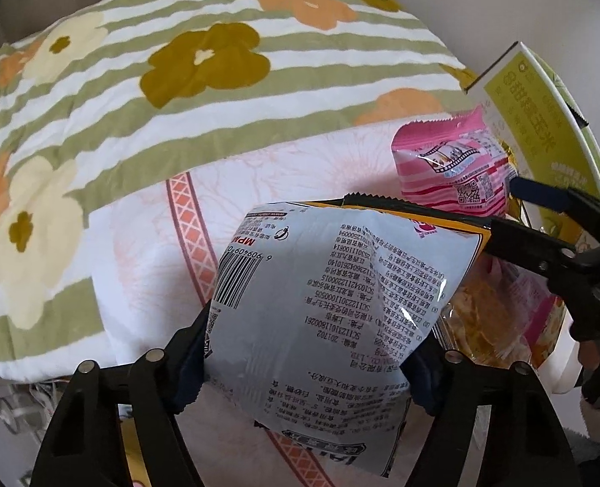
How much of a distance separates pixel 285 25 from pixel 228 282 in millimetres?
662

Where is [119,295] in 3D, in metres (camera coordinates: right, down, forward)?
(-0.104, 0.031, 0.122)

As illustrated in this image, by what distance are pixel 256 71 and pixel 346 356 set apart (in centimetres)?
50.4

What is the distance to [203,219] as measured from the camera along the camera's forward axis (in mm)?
146

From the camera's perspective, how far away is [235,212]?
0.151 meters

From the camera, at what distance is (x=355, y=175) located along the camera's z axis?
0.178 metres

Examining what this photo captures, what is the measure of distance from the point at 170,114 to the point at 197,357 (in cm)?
38.7

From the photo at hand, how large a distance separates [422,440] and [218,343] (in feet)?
0.574

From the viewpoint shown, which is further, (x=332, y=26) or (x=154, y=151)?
(x=332, y=26)

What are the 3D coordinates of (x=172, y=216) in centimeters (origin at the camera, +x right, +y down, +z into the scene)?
(-7.6, -1.6, 14.2)

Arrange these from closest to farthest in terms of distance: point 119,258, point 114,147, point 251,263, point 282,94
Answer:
1. point 251,263
2. point 119,258
3. point 114,147
4. point 282,94

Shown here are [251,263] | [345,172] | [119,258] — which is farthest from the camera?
[345,172]

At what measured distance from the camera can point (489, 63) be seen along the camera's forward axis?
0.624 metres

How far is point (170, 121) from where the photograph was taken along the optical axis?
33.0 centimetres

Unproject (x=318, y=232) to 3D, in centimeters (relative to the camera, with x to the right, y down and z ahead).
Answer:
(0.6, -0.4, 8.9)

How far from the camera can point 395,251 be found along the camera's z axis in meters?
0.082

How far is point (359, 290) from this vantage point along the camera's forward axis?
3.04 inches

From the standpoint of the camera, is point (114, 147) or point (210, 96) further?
point (210, 96)

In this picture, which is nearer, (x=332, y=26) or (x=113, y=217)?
(x=113, y=217)

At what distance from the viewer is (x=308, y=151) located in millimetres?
175

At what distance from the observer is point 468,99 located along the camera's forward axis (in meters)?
0.257

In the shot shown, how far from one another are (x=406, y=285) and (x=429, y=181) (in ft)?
0.240

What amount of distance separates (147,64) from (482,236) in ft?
1.889
